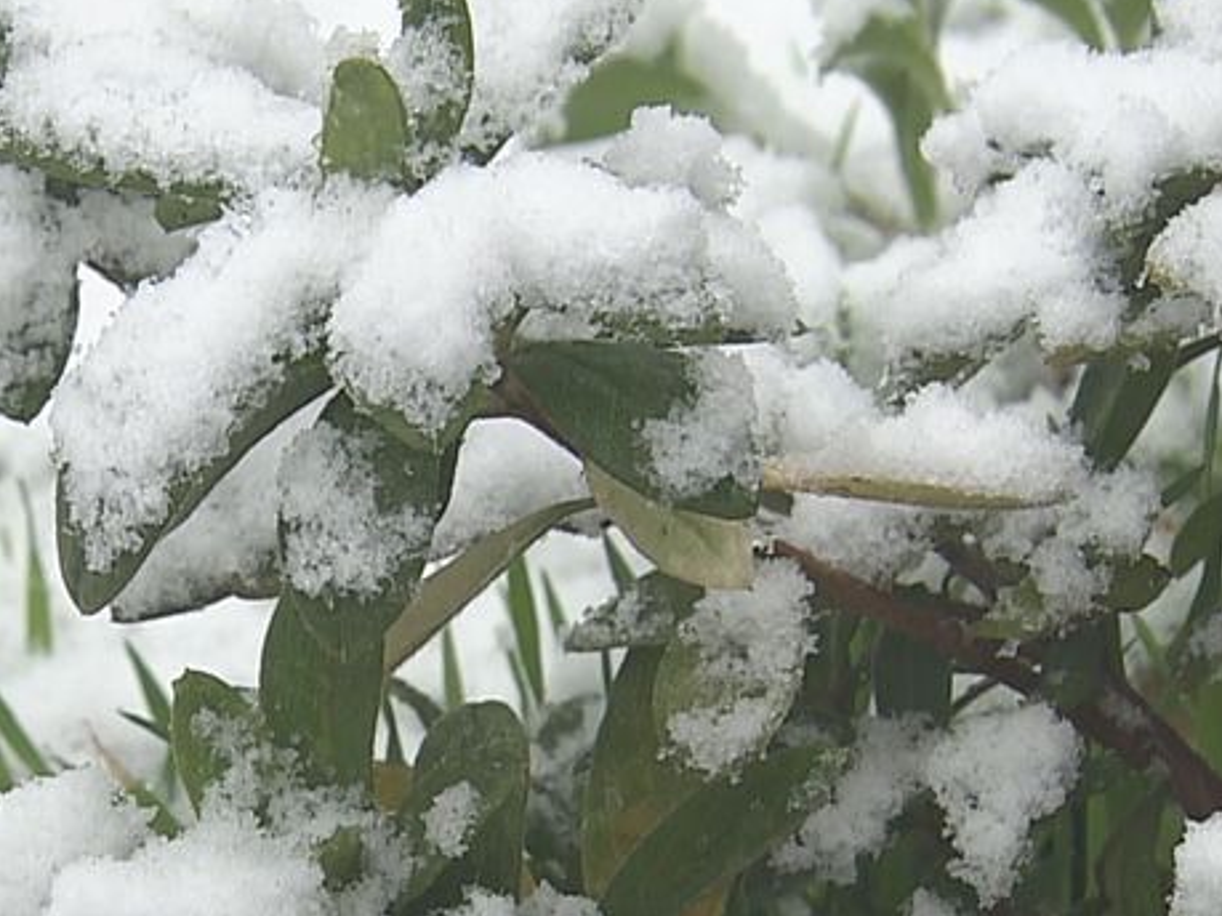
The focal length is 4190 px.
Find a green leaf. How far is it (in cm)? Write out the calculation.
Location: (898, 488)
Endpoints: (762, 472), (1066, 499)
Size in the image = sqrt((1066 - 762)**2 + (499 - 472)**2) = 305 px
True size ~ 3.6 cm
Depth = focal length * true size / size in the image = 4190 * 3.6 / 305 = 49.5 cm
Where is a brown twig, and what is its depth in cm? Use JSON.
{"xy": [1002, 667], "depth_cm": 53.6}
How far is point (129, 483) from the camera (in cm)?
46.6
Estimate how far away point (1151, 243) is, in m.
0.51
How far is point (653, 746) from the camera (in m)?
0.52
